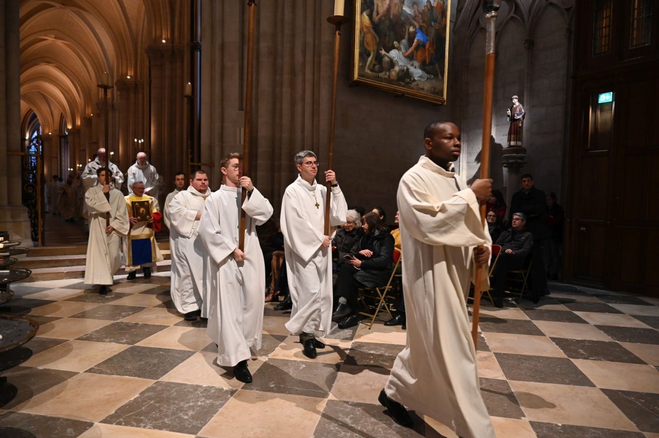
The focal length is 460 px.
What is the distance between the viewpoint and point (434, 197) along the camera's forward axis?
2457 mm

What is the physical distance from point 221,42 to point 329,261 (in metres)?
5.73

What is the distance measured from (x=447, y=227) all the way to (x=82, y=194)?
672 inches

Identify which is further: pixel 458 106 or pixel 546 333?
pixel 458 106

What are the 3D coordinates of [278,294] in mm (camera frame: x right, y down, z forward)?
(-683, 1012, 6184)

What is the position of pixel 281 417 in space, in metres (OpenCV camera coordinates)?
(-0.29, 1.20, 2.77)

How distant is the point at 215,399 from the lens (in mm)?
3004

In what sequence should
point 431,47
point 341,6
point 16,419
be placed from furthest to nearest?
1. point 431,47
2. point 341,6
3. point 16,419

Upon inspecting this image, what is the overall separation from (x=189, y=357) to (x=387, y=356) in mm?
1667

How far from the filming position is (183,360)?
3742 mm

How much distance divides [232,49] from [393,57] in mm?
3125

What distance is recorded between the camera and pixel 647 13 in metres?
6.98

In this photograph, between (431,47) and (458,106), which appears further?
(458,106)

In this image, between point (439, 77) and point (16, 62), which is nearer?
point (16, 62)

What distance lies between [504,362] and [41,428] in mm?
3307

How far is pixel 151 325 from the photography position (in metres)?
4.77

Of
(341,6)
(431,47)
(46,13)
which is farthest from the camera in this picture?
(46,13)

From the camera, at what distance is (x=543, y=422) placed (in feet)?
9.04

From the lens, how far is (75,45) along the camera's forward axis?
24.3 m

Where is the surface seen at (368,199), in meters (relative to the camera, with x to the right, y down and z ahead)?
(0.79, -0.40, 9.22)

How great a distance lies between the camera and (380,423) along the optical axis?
2.69m

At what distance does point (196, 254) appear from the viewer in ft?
17.4

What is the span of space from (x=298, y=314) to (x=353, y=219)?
6.43ft
